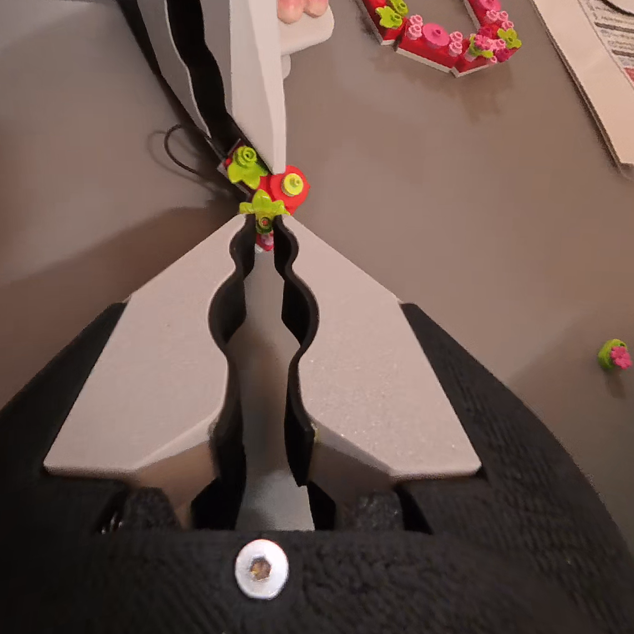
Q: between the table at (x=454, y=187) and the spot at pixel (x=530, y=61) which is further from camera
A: The spot at pixel (x=530, y=61).
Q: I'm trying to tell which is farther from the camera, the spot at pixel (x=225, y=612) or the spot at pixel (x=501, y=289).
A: The spot at pixel (x=501, y=289).
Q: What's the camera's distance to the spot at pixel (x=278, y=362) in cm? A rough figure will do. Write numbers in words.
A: Sixteen centimetres.
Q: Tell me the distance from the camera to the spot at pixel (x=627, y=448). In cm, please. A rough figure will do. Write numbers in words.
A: Twenty-one centimetres.
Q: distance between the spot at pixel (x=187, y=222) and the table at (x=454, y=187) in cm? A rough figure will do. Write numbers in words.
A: Thirteen centimetres.
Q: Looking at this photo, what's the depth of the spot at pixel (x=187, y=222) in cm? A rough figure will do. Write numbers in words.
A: Sixteen centimetres.
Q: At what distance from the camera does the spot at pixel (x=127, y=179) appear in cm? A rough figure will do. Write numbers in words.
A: Sixteen centimetres.
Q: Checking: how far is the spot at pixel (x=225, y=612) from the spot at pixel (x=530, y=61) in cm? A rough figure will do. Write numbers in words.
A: Thirty-two centimetres.
